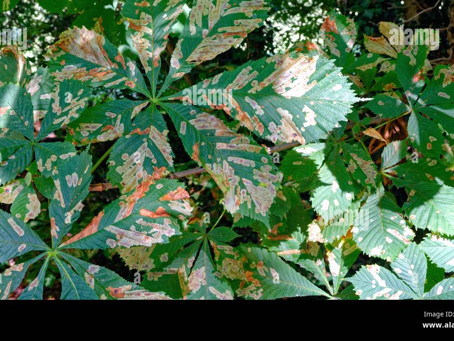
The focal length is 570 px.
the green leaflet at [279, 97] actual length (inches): 6
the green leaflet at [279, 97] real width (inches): 3
